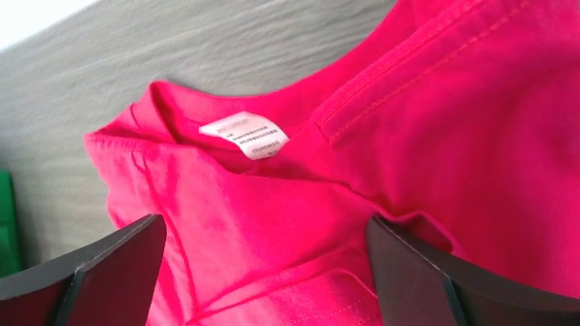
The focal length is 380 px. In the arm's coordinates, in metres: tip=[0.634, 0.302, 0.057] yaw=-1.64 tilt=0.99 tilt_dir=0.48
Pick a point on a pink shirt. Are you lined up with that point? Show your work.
Pink shirt: pixel (440, 128)
Where the gripper would land if it went straight down: (274, 222)
Gap right in the picture ≈ 0.061 m
Gap up in the picture ≈ 0.036 m
Picture right, in the arm's axes = (cos(yaw), sin(yaw)) = (cos(-1.64), sin(-1.64)) = (-0.069, -0.998)
Picture up, in the arm's axes = (-sin(yaw), cos(yaw)) = (0.998, -0.069)
Move = gap right × picture right + gap up × picture up = 0.061 × (-0.069, -0.998) + 0.036 × (0.998, -0.069) = (0.032, -0.063) m
Target = tip + move = (0.634, 0.302) + (0.032, -0.063) = (0.666, 0.239) m
Length of the move = √(0.032² + (-0.063)²) = 0.071 m
Lined up (within 0.02 m)? 0.071 ≥ 0.02, so no
